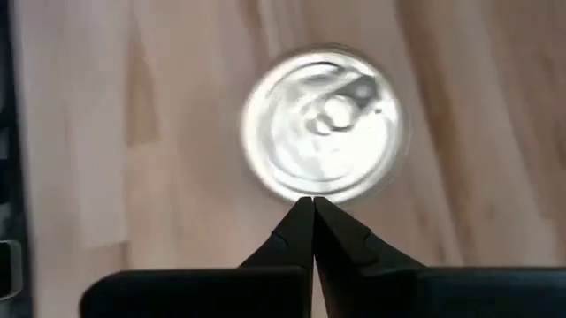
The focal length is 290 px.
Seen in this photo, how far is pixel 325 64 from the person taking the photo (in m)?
0.183

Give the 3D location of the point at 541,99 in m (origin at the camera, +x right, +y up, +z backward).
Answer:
(0.142, 0.033, -0.159)

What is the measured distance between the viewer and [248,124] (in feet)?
0.640

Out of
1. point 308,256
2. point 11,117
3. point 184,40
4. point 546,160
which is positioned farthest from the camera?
point 11,117

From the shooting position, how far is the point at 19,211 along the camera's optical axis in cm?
23.7

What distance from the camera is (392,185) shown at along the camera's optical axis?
174 mm

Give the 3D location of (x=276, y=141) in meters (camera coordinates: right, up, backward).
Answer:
(-0.008, 0.011, -0.188)

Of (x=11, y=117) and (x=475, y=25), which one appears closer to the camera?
(x=475, y=25)

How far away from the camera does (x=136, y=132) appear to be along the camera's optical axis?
0.220 m

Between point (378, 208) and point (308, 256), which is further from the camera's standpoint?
point (378, 208)

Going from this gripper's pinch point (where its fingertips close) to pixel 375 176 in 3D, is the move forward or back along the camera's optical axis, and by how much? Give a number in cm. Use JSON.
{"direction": "forward", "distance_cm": 6.5}

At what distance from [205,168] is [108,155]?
0.283 ft

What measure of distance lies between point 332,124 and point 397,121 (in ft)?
0.131

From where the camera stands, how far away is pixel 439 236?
0.165 meters

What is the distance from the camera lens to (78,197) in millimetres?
227

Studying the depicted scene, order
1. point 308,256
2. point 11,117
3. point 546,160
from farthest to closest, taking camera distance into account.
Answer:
point 11,117 → point 546,160 → point 308,256

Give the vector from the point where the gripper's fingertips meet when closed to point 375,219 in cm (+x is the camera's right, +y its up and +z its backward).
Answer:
(4.3, -1.9, -6.5)

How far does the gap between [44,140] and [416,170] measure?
29.4 centimetres

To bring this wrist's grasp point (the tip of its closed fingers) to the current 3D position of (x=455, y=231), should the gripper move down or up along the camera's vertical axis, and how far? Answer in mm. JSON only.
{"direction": "down", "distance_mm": 24}

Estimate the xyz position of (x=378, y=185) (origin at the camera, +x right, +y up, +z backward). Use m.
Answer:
(0.055, -0.016, -0.176)

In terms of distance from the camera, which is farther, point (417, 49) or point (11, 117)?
point (11, 117)

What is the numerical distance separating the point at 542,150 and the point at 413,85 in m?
0.078

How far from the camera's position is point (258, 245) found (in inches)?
7.48

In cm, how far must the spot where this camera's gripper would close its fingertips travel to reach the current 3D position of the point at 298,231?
3.5

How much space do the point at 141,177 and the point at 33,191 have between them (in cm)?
10.7

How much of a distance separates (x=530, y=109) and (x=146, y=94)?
0.256m

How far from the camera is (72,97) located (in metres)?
0.238
